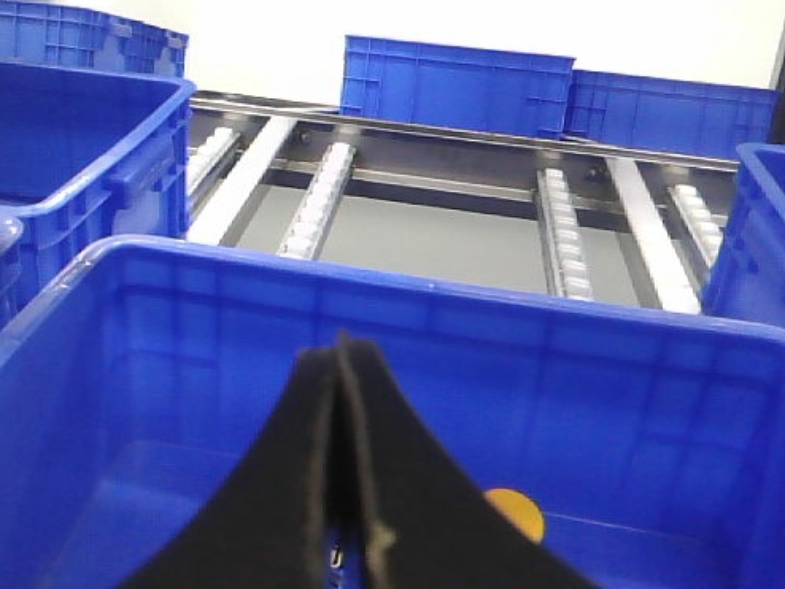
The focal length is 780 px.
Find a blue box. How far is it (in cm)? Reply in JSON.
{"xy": [668, 438], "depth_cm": 48.3}
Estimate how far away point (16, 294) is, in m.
0.51
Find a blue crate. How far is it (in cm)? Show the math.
Location: (460, 88)
Endpoints: (344, 76), (566, 98)
Size in pixels = √((566 − 344)² + (98 − 76)²) = 223 px
Real size ≈ 42.1 cm
Depth = focal length × real size ÷ size in pixels = 780 × 42.1 ÷ 223 = 147.3 cm
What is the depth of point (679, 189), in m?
1.07
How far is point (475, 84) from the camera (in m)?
1.50
